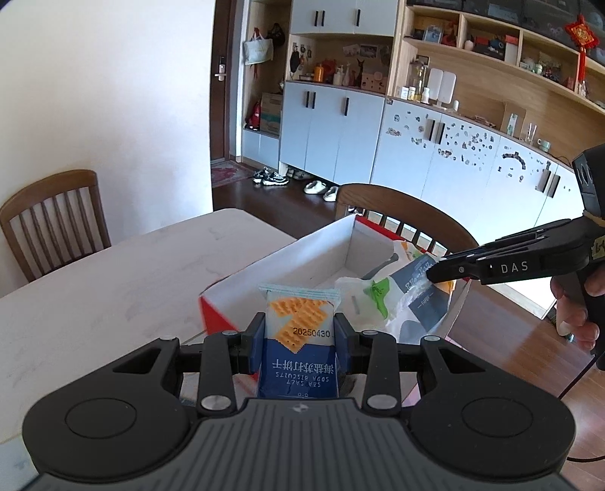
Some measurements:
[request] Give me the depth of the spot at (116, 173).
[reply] 36.7in
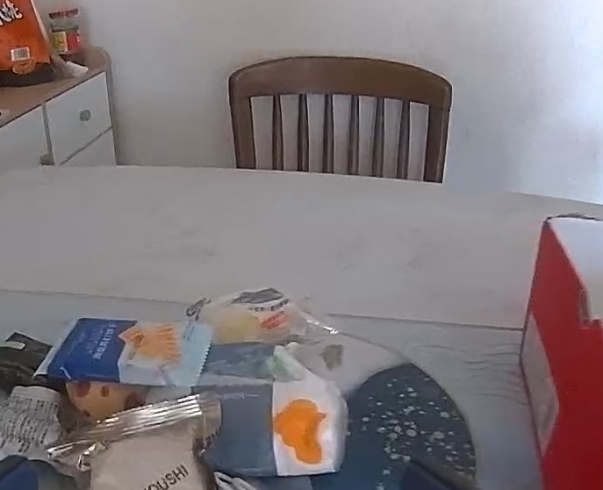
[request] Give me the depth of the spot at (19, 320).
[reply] 19.2in
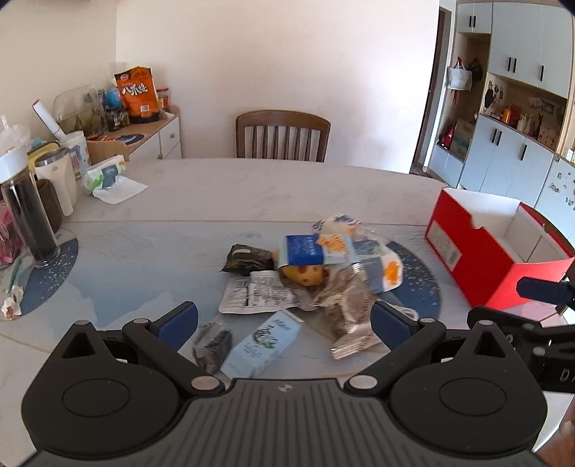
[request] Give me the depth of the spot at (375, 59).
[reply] 41.3in
